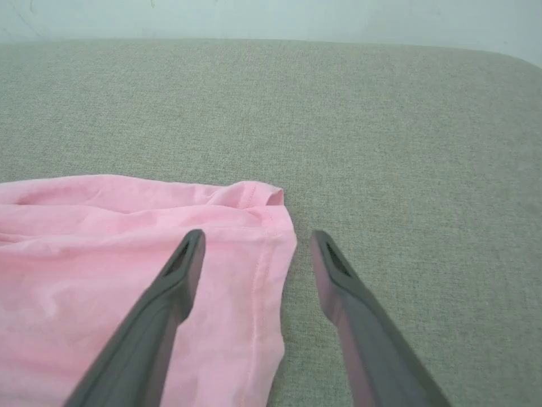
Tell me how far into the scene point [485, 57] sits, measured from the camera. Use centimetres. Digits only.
34.7

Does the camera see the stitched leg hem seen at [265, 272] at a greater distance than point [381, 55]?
no

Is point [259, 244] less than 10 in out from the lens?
yes

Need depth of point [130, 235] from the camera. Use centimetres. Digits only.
17.3

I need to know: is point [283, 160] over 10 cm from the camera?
yes

